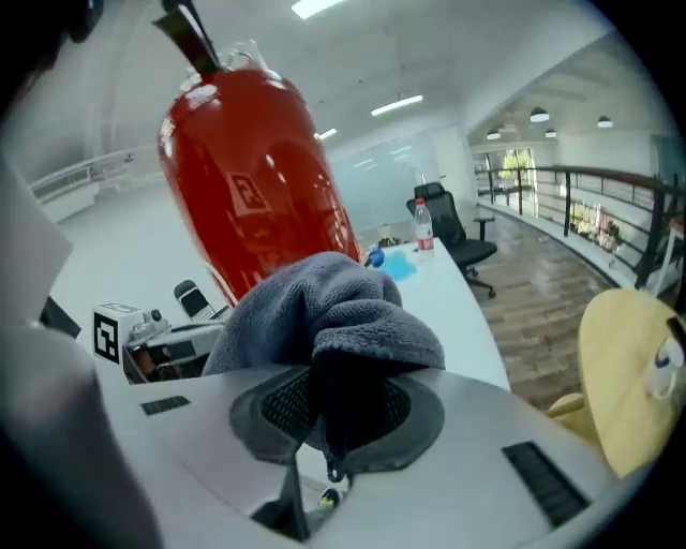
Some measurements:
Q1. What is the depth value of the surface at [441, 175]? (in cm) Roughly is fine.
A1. It's roughly 370 cm from the lens.

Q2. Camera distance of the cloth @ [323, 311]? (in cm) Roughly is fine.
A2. Its depth is about 9 cm.

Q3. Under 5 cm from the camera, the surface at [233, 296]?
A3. No

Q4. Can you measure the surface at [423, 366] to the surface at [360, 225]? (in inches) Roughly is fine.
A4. Roughly 213 in.

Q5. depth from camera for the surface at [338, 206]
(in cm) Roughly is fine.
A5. Depth: 11 cm.

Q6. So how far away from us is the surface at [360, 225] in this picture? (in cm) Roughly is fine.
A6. Roughly 520 cm.

